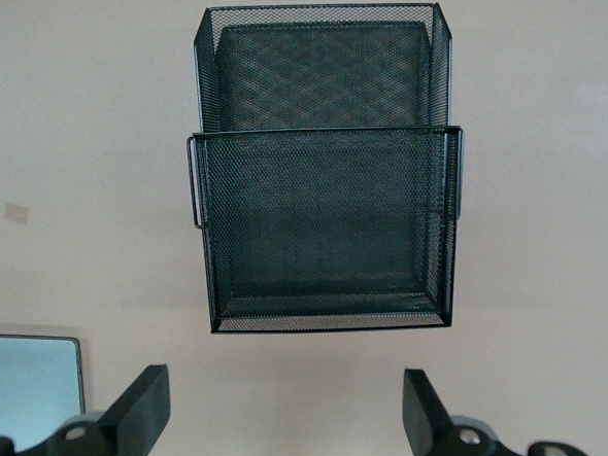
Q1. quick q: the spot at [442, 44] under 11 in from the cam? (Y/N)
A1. N.

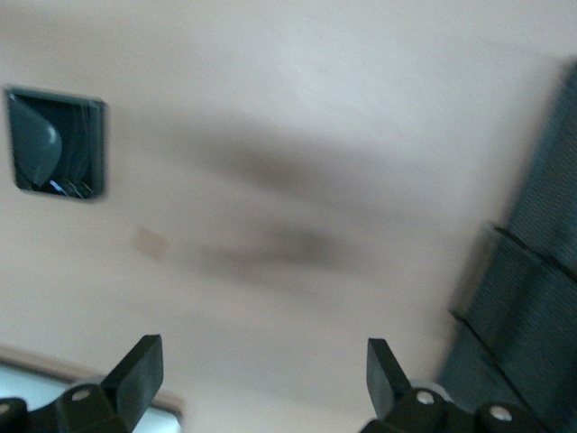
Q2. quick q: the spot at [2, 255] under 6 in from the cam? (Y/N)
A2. N.

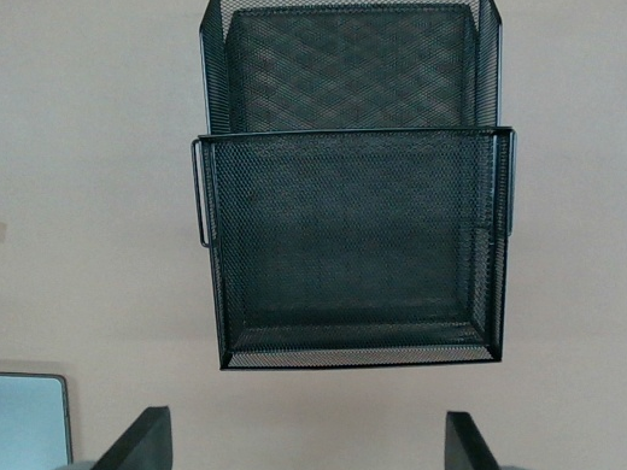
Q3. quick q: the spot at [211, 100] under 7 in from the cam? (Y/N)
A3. N.

